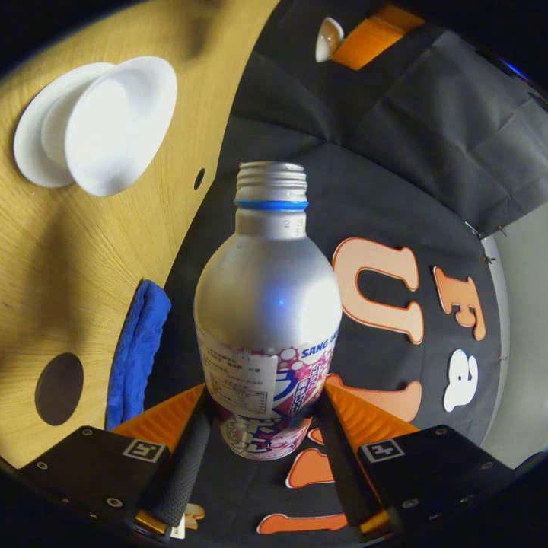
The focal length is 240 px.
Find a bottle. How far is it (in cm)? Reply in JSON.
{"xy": [269, 297], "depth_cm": 7.5}
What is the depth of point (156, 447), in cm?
6.1
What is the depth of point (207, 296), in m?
0.083
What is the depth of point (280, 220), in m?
0.080
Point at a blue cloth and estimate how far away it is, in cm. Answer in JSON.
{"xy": [150, 307], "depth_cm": 32.7}
